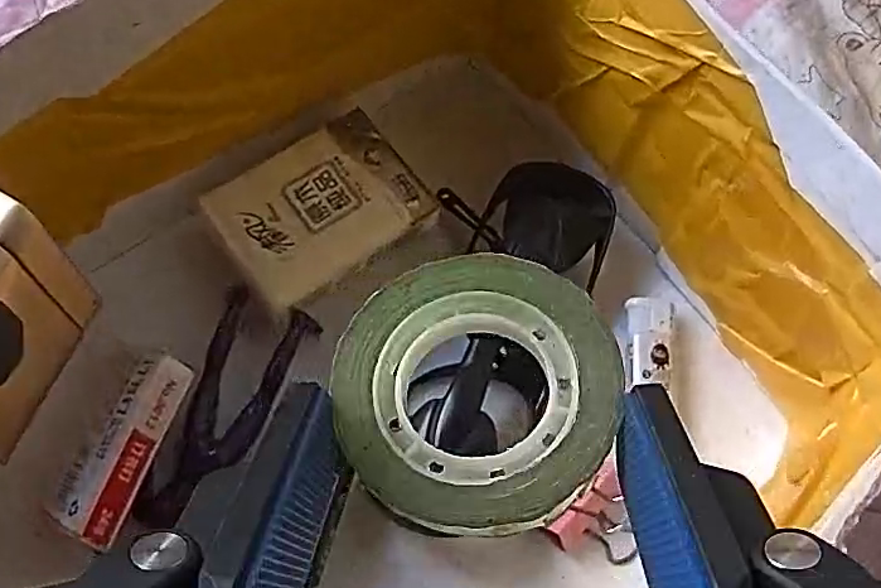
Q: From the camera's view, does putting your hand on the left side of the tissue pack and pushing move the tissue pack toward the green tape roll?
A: yes
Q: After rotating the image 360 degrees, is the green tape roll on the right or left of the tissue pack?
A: right
